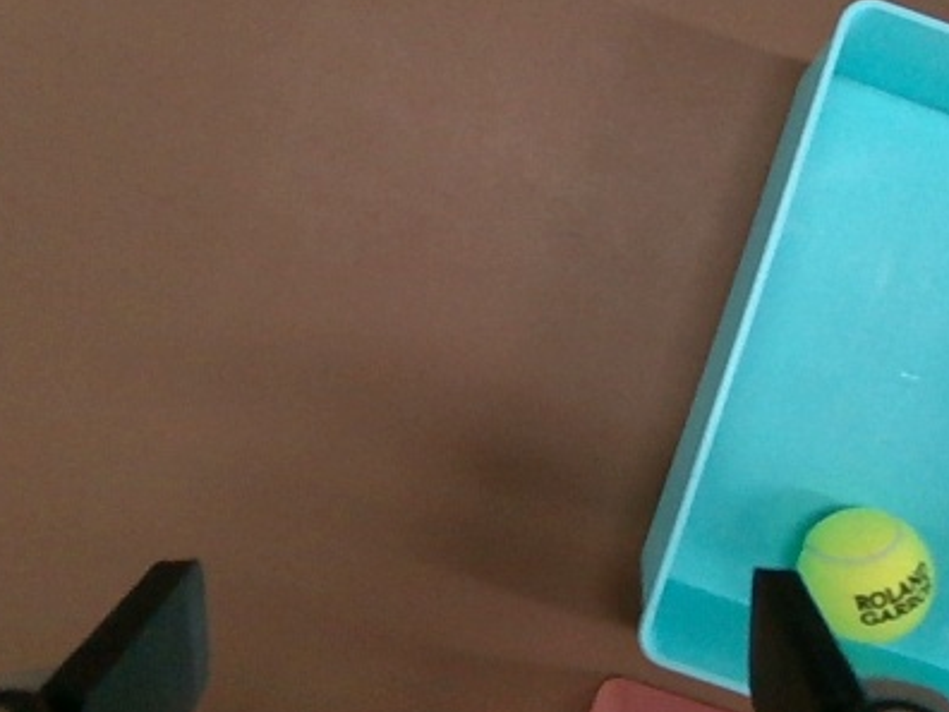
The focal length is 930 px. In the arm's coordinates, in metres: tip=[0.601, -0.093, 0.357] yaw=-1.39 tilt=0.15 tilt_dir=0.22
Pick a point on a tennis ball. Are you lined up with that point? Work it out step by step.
Tennis ball: at (868, 571)
Going straight down, the gripper lands at: (527, 380)
Gap right in the picture ~ 0.172 m
Gap up in the picture ~ -0.093 m
Picture right, in the arm's axes = (cos(yaw), sin(yaw)) = (cos(-1.39), sin(-1.39)) = (0.180, -0.984)
Picture up, in the arm's axes = (-sin(yaw), cos(yaw)) = (0.984, 0.180)
Move = gap right * picture right + gap up * picture up = 0.172 * (0.180, -0.984) + (-0.093) * (0.984, 0.180) = (-0.061, -0.186) m
Goal = tip + move = (0.601, -0.093) + (-0.061, -0.186) = (0.540, -0.279) m
Length of the move = sqrt((-0.061)**2 + (-0.186)**2) = 0.196 m
Lined up (within 0.02 m)? 0.196 >= 0.02, so no
